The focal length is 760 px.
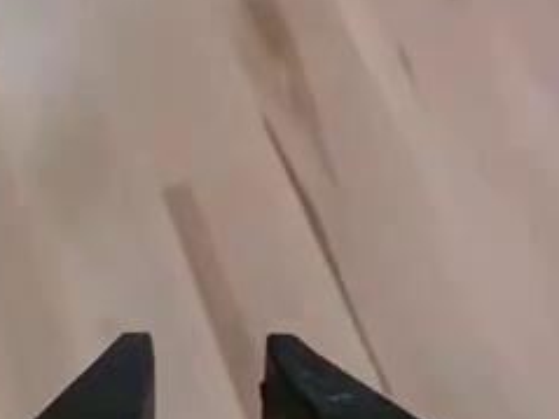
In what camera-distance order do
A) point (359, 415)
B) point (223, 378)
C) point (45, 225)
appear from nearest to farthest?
point (359, 415), point (223, 378), point (45, 225)

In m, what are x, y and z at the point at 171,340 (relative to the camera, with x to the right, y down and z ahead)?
(-0.036, 0.044, 0.253)

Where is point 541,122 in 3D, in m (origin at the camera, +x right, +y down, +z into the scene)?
(0.087, -0.029, 0.279)

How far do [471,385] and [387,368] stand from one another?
0.03 m

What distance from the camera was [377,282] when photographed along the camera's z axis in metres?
0.26

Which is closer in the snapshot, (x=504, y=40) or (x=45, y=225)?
(x=45, y=225)

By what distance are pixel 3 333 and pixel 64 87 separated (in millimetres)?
99

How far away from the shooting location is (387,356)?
0.25 m

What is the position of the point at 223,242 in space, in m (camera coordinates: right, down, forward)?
(-0.020, 0.011, 0.265)

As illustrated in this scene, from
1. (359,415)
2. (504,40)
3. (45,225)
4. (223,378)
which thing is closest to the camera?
(359,415)

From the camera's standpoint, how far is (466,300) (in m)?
0.26

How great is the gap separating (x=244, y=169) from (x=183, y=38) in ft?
0.20

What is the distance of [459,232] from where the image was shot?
0.27 m

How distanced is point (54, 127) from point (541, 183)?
0.567 feet

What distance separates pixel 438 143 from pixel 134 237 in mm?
110

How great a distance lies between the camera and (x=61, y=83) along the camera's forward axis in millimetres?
291

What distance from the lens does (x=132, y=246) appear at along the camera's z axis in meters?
0.27

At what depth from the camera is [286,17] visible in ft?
0.98

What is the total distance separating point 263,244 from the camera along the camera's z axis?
265 millimetres

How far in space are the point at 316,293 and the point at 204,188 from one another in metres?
0.06

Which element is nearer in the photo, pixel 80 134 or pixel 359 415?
pixel 359 415

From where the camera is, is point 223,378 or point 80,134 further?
point 80,134

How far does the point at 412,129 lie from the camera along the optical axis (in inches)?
10.98
